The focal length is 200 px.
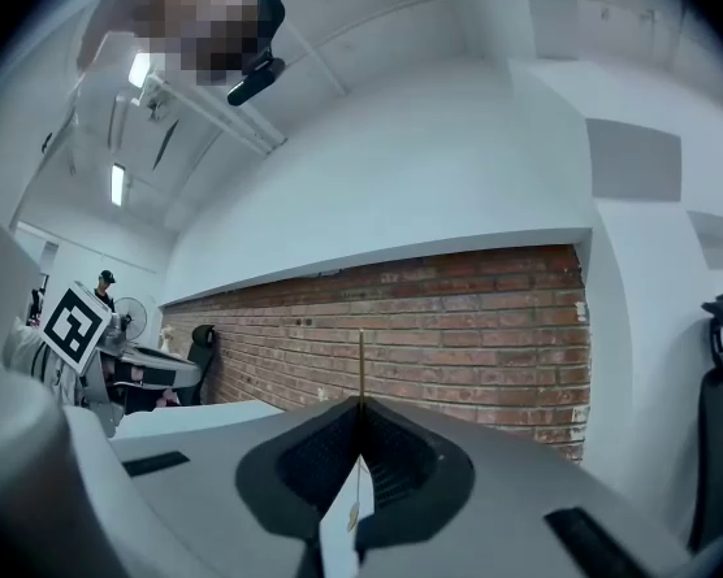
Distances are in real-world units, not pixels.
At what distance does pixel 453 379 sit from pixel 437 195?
0.595 metres

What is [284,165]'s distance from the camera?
1275mm

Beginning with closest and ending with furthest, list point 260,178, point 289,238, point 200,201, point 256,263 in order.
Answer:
point 289,238
point 256,263
point 260,178
point 200,201

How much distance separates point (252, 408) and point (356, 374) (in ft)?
1.850

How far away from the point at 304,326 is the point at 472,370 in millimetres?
713

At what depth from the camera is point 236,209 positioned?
1506 millimetres

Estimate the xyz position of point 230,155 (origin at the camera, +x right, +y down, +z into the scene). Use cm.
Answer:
(-158.2, -164.1, 189.5)

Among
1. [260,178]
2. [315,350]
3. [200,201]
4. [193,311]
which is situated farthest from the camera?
[200,201]

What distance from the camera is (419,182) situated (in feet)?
2.111

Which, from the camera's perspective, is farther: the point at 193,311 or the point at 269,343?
the point at 193,311

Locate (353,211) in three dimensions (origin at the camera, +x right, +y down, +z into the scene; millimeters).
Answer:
(-35, -311, 757)

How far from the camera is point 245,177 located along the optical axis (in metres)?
1.711

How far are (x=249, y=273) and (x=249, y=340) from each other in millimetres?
413

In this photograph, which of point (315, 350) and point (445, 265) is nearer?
point (445, 265)

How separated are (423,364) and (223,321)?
147.9 centimetres

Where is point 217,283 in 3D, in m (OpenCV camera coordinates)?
(-1.048, -0.049, 1.258)

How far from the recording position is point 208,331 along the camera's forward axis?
1.232 m

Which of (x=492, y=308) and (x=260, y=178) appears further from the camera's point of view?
(x=260, y=178)

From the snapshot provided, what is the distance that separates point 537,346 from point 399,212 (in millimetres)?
609

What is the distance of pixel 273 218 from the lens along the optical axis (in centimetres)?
107.2

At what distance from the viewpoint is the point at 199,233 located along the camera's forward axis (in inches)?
81.63

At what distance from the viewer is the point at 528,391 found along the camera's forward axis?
0.413m

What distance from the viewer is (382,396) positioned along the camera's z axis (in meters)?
0.618
